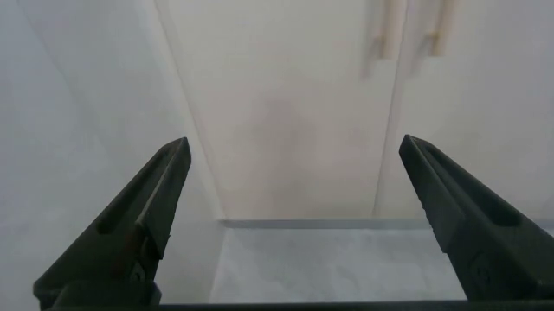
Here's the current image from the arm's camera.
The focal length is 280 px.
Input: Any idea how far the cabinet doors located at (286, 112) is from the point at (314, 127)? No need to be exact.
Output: 0.07 m
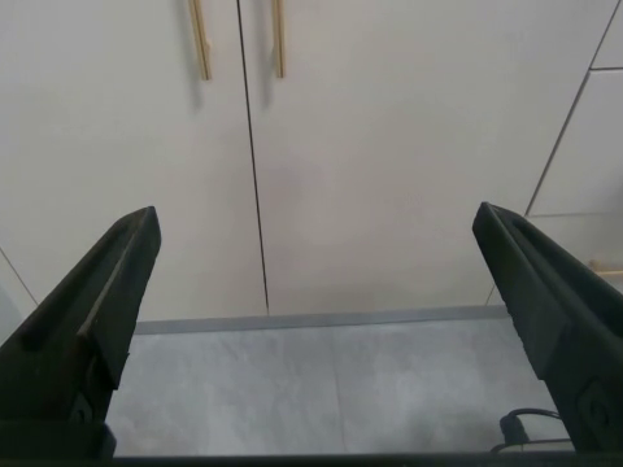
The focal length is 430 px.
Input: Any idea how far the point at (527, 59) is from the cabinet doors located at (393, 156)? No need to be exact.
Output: 0.19 m
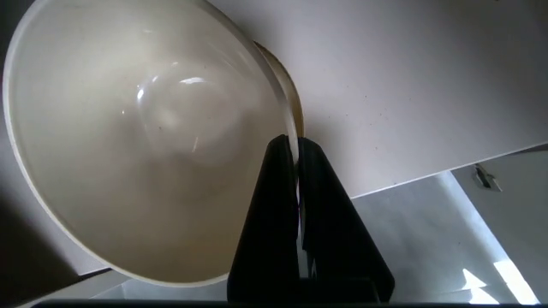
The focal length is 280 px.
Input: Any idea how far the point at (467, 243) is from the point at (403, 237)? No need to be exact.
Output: 0.11 m
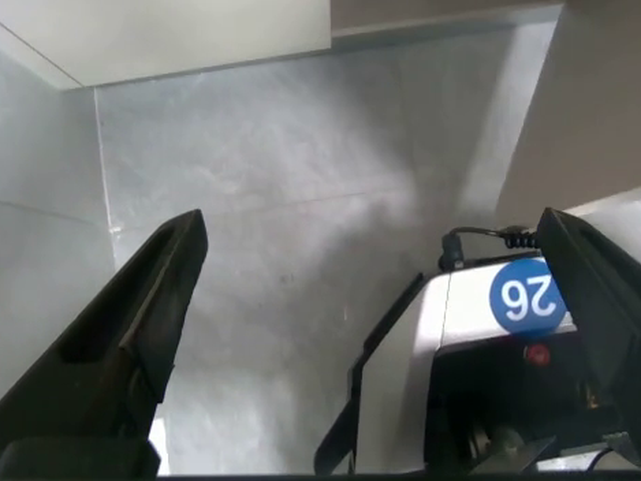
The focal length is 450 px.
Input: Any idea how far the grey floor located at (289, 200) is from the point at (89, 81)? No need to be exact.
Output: 0.37 m
